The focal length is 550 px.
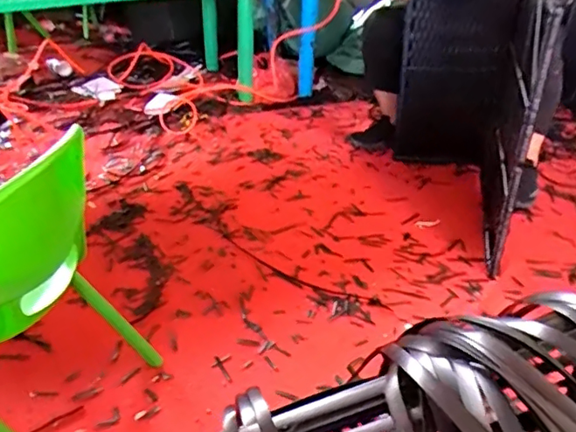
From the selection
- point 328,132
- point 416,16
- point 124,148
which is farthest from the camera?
point 328,132

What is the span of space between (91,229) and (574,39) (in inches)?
76.50

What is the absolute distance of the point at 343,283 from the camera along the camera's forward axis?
4.400ft

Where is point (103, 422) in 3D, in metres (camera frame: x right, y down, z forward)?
(-0.337, 0.377, 0.942)

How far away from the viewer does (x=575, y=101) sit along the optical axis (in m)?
2.442

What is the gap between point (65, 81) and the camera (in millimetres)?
2354

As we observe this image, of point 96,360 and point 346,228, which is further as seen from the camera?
point 346,228

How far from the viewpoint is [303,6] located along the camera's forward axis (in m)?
2.221

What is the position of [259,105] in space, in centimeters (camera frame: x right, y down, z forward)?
(-12.2, -43.7, 224.5)

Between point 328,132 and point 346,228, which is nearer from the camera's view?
point 346,228

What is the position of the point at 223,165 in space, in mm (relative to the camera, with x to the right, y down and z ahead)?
(-213, -160, 1783)

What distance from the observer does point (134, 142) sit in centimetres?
188.5

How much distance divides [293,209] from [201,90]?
0.817 meters

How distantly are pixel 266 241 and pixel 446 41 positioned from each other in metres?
0.811

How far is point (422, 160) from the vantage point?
6.286 ft

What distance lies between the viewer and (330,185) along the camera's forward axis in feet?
5.635

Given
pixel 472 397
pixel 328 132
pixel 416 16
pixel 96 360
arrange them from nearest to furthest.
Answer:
1. pixel 472 397
2. pixel 96 360
3. pixel 416 16
4. pixel 328 132

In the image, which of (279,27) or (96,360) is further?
(279,27)

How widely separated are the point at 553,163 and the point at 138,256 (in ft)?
4.562

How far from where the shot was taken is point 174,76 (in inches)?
96.37

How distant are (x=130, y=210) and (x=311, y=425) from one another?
1.338 meters

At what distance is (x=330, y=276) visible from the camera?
135.5cm

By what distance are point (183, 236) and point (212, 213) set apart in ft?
0.420
